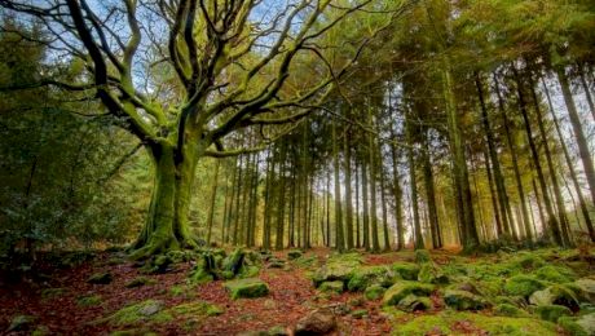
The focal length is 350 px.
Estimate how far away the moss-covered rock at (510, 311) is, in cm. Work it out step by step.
Opposite edges: (493, 309), (526, 313)
True size ≈ 38.6 cm
Apparent size = √((526 - 493)² + (313 - 309)²) = 33 px
Depth = focal length × true size / apparent size = 350 × 38.6 / 33 = 409.4 cm
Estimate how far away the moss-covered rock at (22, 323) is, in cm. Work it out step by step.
Opposite edges: (9, 322), (33, 322)
True size ≈ 30.8 cm
Apparent size = 33 - 9 = 24 px
Depth = focal length × true size / apparent size = 350 × 30.8 / 24 = 449.2 cm
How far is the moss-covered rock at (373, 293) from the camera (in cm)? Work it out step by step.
Opposite edges: (364, 291), (385, 290)
True size ≈ 31.8 cm
Apparent size = √((385 - 364)² + (291 - 290)²) = 21 px
Depth = focal length × true size / apparent size = 350 × 31.8 / 21 = 530.0 cm
